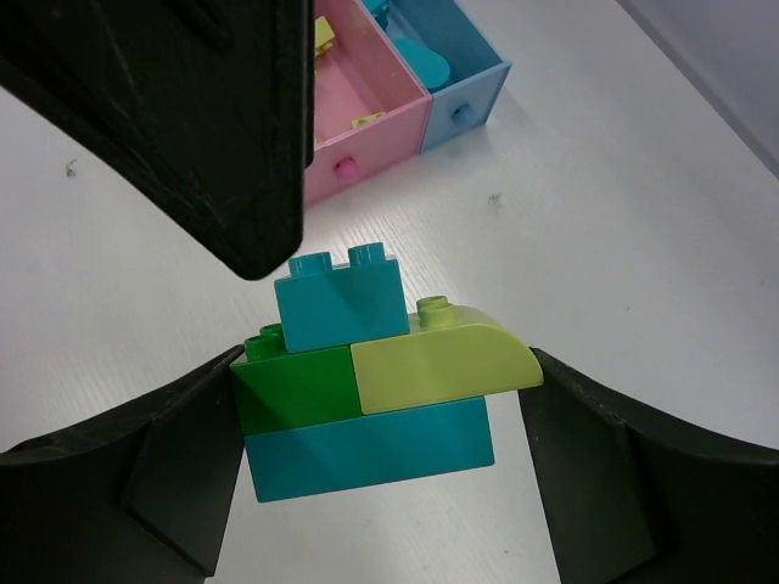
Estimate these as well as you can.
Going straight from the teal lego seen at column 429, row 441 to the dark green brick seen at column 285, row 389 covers 3.9 cm.
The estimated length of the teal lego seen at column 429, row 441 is 6.3 cm.
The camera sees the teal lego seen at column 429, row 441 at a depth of 12.3 cm.
